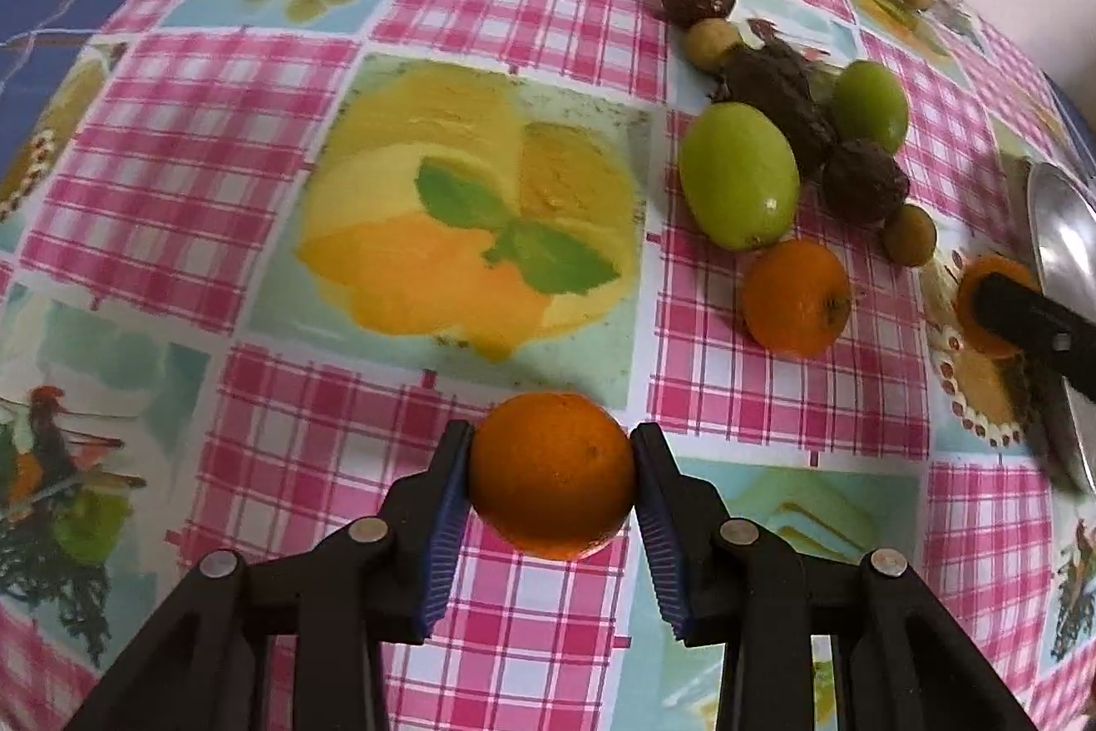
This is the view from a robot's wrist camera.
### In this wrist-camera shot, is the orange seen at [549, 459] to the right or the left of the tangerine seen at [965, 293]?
left

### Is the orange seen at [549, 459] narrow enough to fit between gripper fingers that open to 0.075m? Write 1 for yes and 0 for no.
1

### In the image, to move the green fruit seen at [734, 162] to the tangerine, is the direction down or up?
down

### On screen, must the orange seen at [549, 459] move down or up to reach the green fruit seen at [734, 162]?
up

